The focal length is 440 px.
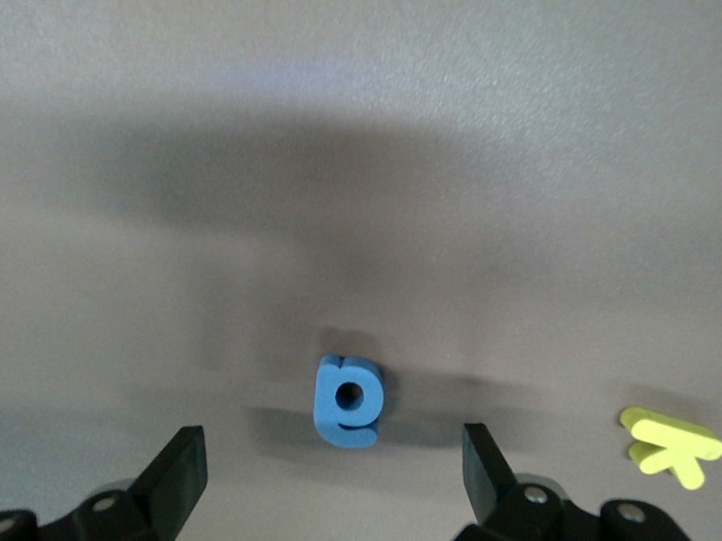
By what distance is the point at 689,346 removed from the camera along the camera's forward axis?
14.0cm

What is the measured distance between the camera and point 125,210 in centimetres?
13.7

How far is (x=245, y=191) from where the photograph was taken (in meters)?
0.133

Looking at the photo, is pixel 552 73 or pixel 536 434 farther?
pixel 536 434

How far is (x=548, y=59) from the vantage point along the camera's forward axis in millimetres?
118

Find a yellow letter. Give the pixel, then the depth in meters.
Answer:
[670,445], 0.142 meters

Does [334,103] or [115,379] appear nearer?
[334,103]

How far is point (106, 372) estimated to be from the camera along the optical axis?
15.5cm

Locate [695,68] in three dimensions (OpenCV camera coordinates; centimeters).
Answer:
(9.0, -5.5, 11.7)

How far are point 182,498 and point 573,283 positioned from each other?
5.37 inches

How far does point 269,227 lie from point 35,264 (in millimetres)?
81

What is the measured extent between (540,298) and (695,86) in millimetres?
71

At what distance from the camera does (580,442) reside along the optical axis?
15.3cm

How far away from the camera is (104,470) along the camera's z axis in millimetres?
168

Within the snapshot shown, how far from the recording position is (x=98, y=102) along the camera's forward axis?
12.7 cm

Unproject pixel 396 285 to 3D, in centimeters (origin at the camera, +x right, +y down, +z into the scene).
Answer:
(1.0, 0.4, 14.0)

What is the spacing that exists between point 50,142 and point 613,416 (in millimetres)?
203
